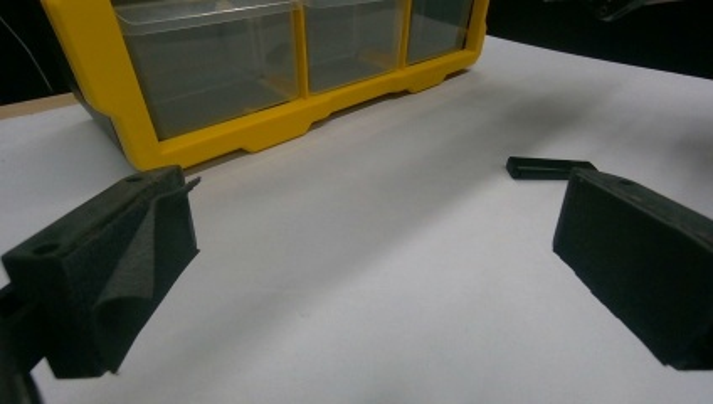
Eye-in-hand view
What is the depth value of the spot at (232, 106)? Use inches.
It's 10.4 inches away.
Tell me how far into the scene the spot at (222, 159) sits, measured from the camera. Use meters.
About 0.266 meters from the camera.
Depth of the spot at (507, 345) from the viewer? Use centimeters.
Roughly 16.2 centimeters.
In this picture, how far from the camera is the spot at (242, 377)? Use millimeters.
Somewhere near 149 millimeters.
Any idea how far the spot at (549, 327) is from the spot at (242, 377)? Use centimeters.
That's roughly 13.8 centimeters.
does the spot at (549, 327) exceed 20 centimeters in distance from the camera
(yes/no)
no
